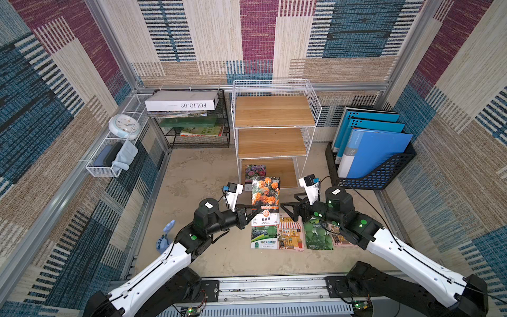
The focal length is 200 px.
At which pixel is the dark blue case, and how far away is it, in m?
(108, 154), 0.662 m
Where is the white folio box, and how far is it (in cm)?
(158, 100), 84.1 cm
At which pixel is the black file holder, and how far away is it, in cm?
(379, 177), 94.0 cm
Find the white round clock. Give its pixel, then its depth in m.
(125, 126), 0.765 m
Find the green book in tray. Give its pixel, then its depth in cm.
(209, 121), 103.3 cm
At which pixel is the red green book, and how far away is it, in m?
(211, 131), 1.028 m
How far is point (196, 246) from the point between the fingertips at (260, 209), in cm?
24.9
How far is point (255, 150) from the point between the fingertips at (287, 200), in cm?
26.1
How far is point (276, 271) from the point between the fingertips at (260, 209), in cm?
28.5
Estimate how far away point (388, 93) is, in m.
0.97
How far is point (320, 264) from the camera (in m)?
0.81
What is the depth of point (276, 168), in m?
1.10
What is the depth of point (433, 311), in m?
0.46
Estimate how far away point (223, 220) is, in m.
0.63
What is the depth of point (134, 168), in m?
0.94
